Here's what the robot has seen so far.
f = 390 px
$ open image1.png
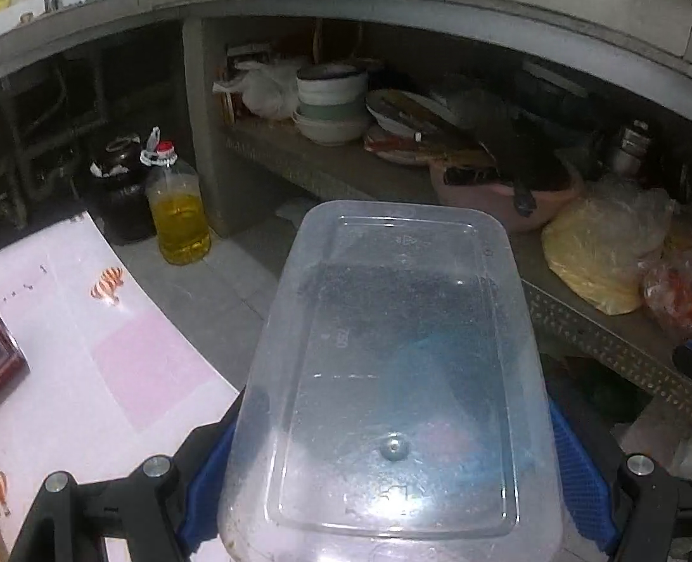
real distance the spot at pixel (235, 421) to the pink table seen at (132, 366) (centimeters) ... 21
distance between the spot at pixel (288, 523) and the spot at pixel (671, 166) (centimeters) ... 83
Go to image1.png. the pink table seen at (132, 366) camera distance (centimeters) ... 25
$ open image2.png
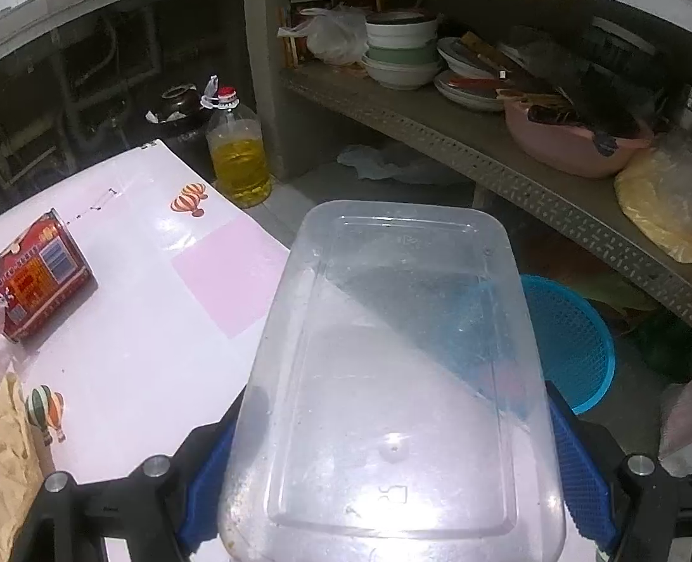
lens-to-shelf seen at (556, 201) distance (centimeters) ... 49
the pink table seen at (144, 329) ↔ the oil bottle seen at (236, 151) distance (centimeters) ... 87
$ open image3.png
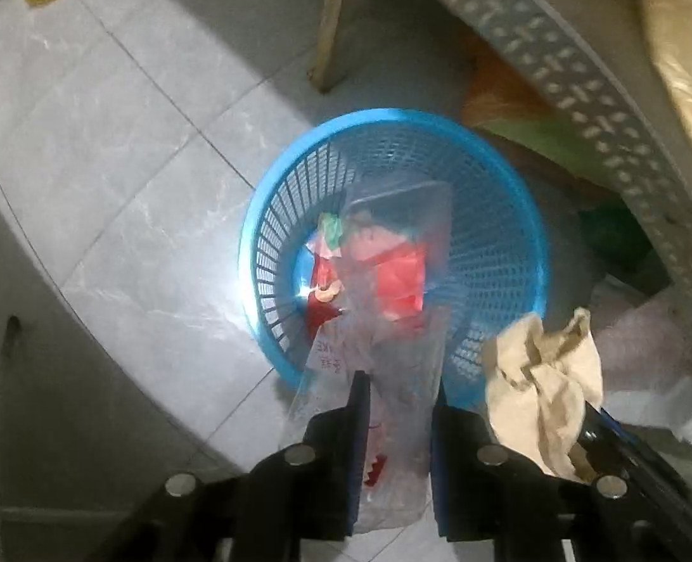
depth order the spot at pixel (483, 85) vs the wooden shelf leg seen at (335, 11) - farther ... spot at pixel (483, 85)
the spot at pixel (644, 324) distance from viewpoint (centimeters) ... 42
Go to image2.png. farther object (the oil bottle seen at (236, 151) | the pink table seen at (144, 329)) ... oil bottle
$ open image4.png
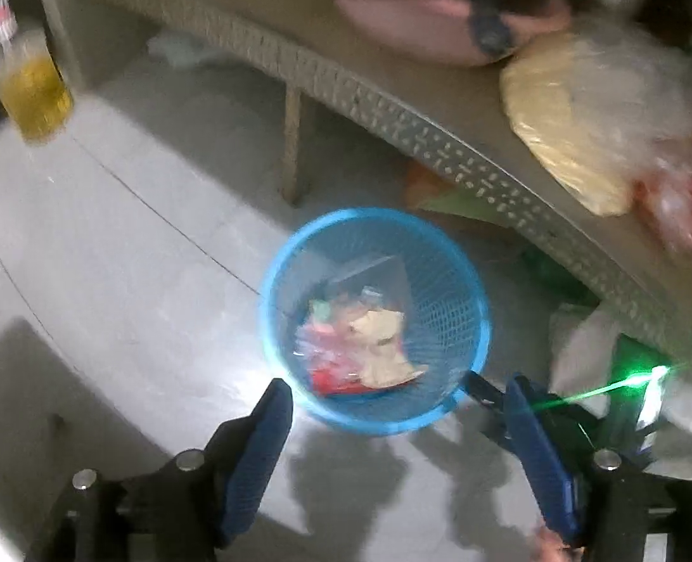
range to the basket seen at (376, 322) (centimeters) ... 53
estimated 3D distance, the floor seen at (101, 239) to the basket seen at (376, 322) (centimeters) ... 52
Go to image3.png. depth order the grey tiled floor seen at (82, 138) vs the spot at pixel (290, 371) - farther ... grey tiled floor seen at (82, 138)
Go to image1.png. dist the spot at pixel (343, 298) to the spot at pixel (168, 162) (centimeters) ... 97
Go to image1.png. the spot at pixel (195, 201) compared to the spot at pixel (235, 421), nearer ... spot at pixel (235, 421)
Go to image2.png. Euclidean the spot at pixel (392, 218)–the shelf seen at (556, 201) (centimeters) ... 46
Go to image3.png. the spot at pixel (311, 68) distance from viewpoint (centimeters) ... 51
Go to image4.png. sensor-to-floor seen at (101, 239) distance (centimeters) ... 61
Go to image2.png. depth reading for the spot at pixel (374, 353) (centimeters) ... 10
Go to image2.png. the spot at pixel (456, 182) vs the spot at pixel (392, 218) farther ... spot at pixel (456, 182)
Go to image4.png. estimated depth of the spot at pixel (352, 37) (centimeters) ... 34
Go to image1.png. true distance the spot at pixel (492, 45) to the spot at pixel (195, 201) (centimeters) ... 86
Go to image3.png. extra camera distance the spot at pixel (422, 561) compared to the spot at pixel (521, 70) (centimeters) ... 28
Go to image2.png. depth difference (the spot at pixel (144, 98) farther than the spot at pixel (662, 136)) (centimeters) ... 73
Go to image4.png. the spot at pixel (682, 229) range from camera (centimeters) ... 25
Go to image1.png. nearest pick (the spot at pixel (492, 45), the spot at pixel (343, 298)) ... spot at pixel (343, 298)
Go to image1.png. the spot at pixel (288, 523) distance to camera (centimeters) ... 7
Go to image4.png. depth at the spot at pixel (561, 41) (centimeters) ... 28
